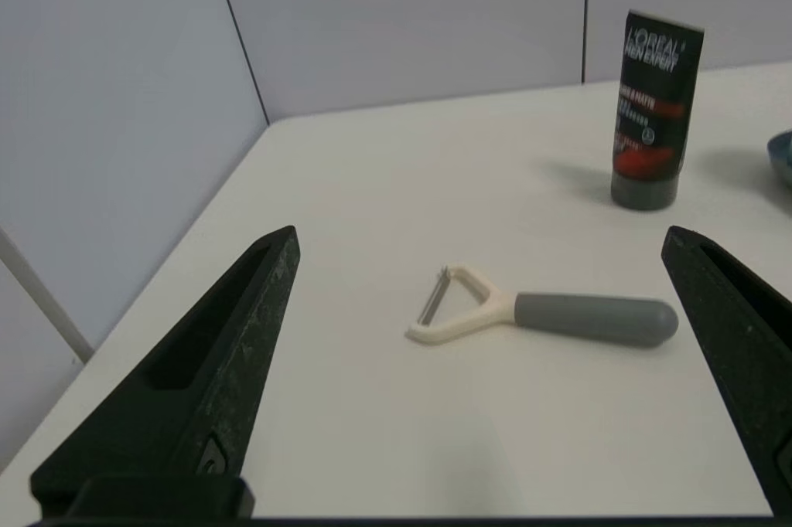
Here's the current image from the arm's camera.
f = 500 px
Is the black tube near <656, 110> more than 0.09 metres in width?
No
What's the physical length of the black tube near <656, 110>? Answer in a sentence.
The longest measurement of the black tube near <656, 110> is around 0.127 metres.
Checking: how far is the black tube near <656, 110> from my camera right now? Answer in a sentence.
The camera is separated from the black tube near <656, 110> by 0.318 metres.
